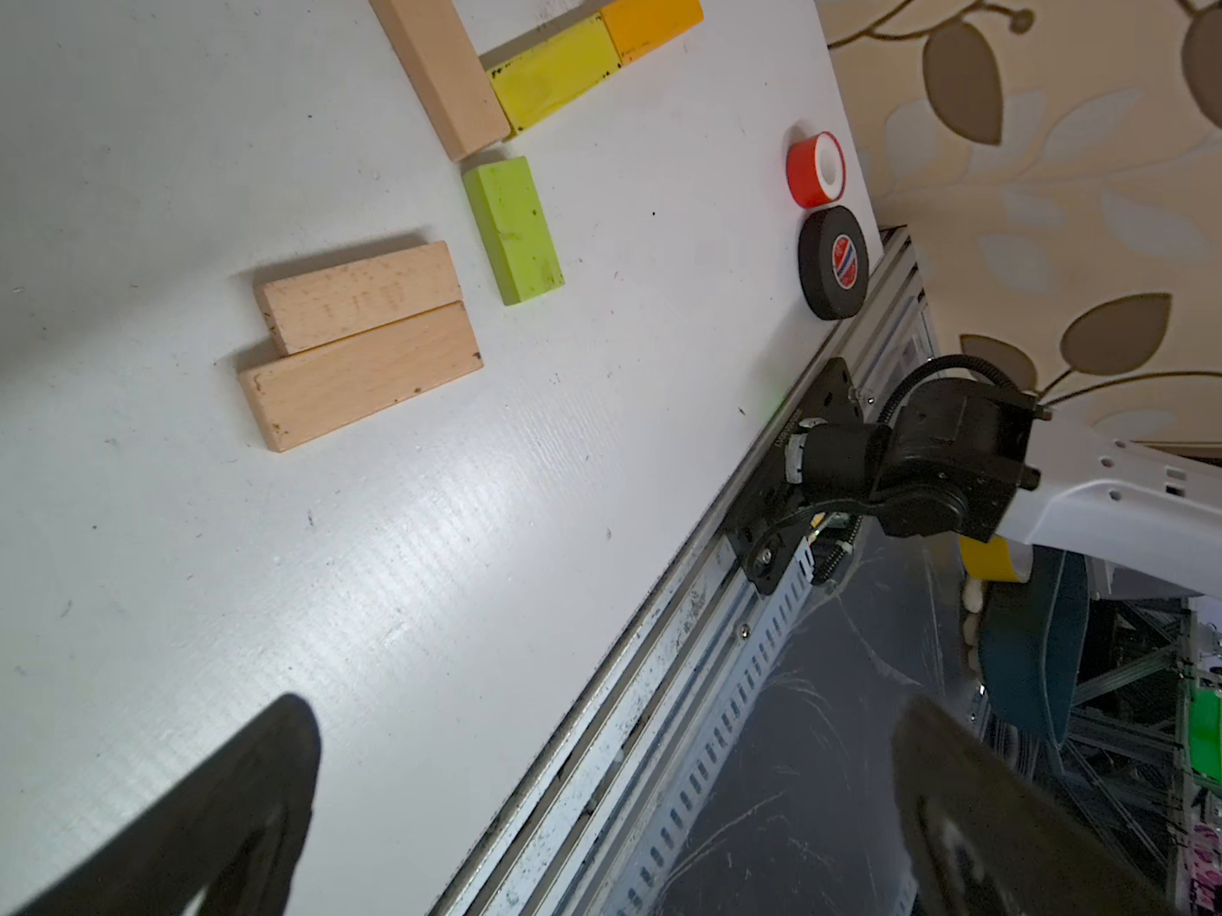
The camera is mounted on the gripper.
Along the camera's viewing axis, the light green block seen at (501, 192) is 268 mm out.
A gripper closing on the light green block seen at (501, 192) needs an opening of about 32 mm.
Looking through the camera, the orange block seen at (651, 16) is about 336 mm away.
